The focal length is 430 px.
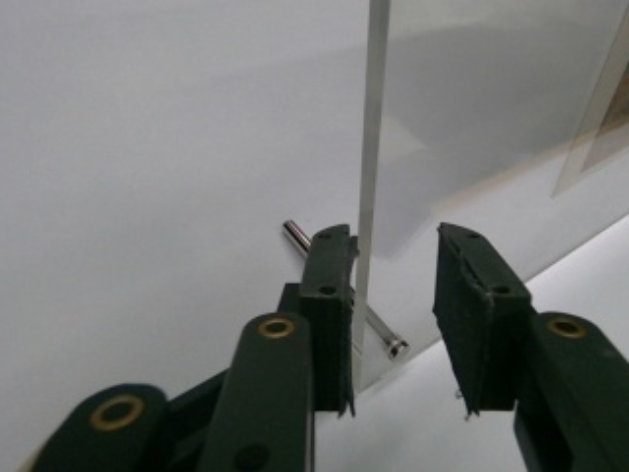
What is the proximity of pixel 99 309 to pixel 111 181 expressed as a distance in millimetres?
57

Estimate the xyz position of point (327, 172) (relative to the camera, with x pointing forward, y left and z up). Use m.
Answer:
(0.196, -0.006, 0.029)

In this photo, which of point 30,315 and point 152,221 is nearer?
point 30,315

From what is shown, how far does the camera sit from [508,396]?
76 millimetres

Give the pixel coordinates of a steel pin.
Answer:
(386, 341)

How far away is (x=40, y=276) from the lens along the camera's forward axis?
152 millimetres

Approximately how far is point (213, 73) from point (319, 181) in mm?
90

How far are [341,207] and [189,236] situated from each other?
0.06 metres

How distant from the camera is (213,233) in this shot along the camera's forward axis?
0.17 metres

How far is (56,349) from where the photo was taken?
0.14m

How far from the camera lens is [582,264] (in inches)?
7.10

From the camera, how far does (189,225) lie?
0.17 meters

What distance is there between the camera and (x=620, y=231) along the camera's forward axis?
19.5 centimetres

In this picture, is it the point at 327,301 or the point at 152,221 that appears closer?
the point at 327,301

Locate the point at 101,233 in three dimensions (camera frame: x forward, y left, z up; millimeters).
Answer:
(164, 79, 1)

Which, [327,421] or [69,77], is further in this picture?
[69,77]

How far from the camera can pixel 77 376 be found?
13.4 cm

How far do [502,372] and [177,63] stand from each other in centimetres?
21.9
